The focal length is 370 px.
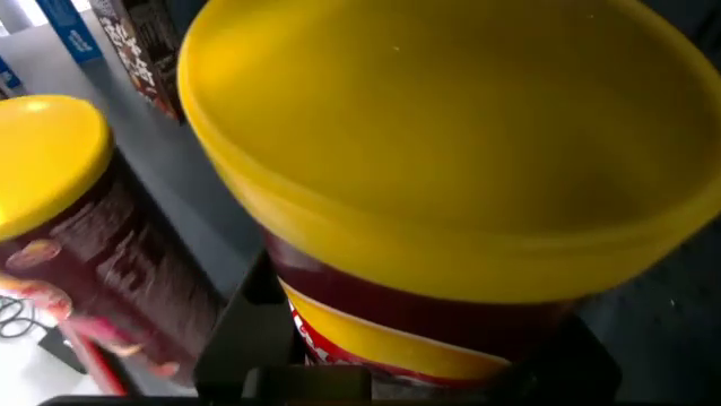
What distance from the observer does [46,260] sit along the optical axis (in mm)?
129

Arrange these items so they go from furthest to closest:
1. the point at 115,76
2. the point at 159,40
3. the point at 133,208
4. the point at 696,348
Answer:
1. the point at 115,76
2. the point at 159,40
3. the point at 696,348
4. the point at 133,208

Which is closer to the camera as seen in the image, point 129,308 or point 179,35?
point 129,308

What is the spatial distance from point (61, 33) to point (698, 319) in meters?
0.81

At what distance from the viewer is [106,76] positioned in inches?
21.40

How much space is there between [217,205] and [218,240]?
49 mm

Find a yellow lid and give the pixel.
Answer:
(452, 135)

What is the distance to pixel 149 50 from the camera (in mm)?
402

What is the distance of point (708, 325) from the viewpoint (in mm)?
297

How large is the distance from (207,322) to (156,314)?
0.139 ft

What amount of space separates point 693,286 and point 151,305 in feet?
1.27

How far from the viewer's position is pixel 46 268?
13.1 cm

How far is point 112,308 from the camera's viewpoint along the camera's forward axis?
16.0 cm

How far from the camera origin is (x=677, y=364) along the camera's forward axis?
296mm

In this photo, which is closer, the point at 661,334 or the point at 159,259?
the point at 159,259

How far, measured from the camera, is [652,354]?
30.2 cm

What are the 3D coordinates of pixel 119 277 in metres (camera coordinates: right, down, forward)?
(-0.101, 0.031, 0.154)

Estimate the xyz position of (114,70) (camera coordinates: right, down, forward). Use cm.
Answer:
(-36.9, -19.9, 55.1)
